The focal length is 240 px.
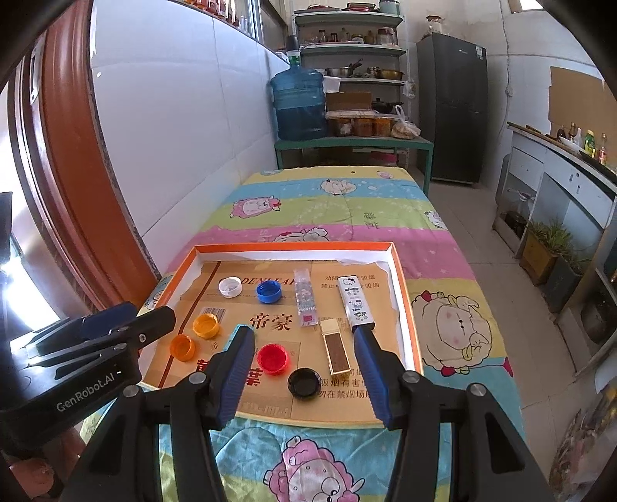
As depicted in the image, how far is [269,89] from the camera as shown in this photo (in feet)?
3.020

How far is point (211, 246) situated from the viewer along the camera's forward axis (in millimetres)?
344

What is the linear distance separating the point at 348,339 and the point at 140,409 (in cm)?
20.9

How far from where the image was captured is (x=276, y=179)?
0.643m

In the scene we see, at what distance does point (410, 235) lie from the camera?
37.3cm

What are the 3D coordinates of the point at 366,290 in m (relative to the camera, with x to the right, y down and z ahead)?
(0.074, 0.026, 0.284)

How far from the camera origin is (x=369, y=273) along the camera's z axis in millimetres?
308

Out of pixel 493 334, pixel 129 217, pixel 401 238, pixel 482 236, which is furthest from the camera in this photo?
pixel 482 236

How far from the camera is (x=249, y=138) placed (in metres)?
0.745

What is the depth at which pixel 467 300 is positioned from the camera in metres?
0.255

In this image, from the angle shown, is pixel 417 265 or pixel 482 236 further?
pixel 482 236

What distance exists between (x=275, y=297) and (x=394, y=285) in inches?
5.77

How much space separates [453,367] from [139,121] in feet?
1.808

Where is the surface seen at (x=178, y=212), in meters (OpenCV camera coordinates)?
(-0.250, -0.111, 0.406)

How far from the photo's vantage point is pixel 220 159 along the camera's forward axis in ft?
1.820

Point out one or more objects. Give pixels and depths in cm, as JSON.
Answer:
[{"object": "orange-rimmed tray", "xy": [406, 308], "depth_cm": 23.2}, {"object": "black cap", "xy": [304, 382], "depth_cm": 19.9}, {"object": "gold box", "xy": [335, 348], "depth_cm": 21.1}, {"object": "glitter tube", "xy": [304, 297], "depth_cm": 25.7}, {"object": "cloth-covered table", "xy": [346, 209], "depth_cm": 45.6}, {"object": "white printed box", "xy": [356, 302], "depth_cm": 25.7}]

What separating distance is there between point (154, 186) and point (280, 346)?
341mm

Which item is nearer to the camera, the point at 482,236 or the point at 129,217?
the point at 129,217
